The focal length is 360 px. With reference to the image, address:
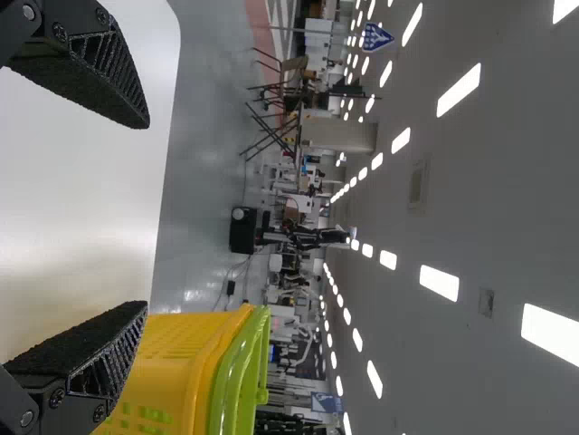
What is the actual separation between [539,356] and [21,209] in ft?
10.568

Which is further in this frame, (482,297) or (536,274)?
(482,297)

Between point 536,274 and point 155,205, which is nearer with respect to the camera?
point 155,205

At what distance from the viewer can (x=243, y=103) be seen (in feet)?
15.203

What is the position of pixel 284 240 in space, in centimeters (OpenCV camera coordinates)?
(-5.6, 34.7, 467.2)

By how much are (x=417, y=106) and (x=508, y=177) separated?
3.224m

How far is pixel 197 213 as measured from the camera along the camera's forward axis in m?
3.190

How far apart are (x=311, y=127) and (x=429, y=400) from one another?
22.040 ft

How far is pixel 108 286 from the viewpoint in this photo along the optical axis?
1.563ft

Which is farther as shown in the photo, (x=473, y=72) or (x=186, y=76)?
(x=473, y=72)

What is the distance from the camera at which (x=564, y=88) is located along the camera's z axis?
8.528 ft

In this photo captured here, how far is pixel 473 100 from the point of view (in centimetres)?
402.3

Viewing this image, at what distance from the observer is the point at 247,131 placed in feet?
16.513

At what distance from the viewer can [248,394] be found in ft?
1.644

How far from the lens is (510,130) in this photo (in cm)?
323.0

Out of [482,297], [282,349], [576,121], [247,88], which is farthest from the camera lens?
[282,349]

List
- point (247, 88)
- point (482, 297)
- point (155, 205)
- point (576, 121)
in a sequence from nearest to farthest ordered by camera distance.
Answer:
point (155, 205)
point (576, 121)
point (482, 297)
point (247, 88)

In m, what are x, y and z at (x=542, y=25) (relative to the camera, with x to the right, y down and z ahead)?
(2.119, -1.573, 2.942)

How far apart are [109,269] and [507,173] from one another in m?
3.572

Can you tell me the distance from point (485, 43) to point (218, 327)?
4618 mm

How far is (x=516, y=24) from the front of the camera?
333.0 cm

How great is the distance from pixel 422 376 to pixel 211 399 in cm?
511.9

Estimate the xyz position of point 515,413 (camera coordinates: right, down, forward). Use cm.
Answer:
(178.5, 157.3, 277.3)
